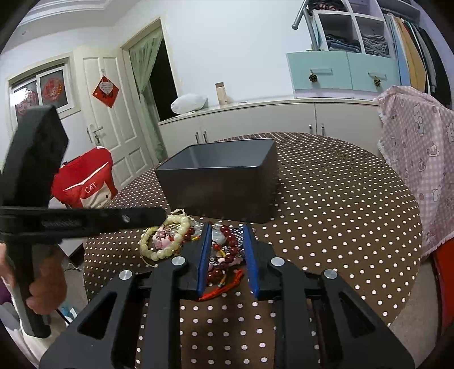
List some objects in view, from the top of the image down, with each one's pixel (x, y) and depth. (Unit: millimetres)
- green curtain: [143, 54]; 1621 mm
- red door decoration: [106, 91]; 1437 mm
- beige bottle: [221, 93]; 1296 mm
- white plastic bag: [187, 103]; 1382 mm
- white door: [298, 117]; 862 mm
- white door: [360, 125]; 713 mm
- white door: [117, 129]; 1680 mm
- black plastic box: [236, 180]; 171 mm
- red bag: [86, 181]; 775 mm
- red cord bracelet: [239, 274]; 135 mm

